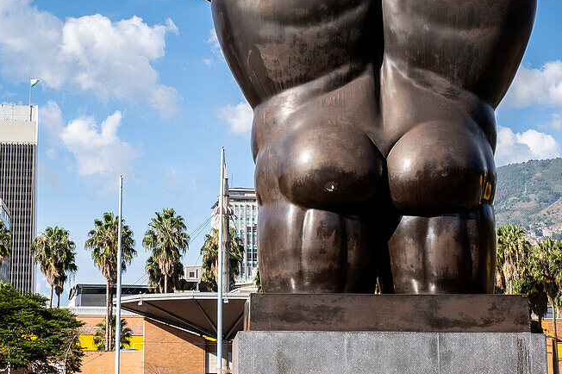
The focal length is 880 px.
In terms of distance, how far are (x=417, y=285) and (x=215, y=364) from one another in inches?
1748

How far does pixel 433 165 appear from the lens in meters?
6.55

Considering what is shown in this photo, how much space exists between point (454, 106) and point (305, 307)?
1.97 meters

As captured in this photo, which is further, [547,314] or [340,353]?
[547,314]

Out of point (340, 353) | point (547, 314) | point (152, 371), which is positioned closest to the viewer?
point (340, 353)

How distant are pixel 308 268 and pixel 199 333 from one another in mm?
42200

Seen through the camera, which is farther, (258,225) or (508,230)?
(508,230)

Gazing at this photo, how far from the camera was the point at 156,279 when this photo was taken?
180ft

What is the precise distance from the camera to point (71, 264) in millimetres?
56362

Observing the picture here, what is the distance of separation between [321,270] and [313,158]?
0.84m

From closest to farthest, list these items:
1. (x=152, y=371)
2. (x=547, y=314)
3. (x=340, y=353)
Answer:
1. (x=340, y=353)
2. (x=152, y=371)
3. (x=547, y=314)

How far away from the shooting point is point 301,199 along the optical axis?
668 centimetres

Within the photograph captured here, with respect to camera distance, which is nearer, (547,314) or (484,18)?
(484,18)

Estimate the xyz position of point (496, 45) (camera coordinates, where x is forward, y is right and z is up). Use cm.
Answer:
(702, 168, 111)

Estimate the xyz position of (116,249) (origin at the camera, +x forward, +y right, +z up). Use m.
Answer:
(54.88, -10.29, -3.93)

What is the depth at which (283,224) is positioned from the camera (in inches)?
269

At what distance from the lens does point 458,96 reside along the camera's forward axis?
7009mm

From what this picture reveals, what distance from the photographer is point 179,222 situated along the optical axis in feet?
179

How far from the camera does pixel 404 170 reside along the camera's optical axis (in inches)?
260

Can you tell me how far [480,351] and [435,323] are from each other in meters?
0.35

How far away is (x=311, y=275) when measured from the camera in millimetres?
6671

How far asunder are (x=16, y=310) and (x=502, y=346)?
36.9 metres

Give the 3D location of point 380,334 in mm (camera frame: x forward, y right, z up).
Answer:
(6355, 697, -1041)
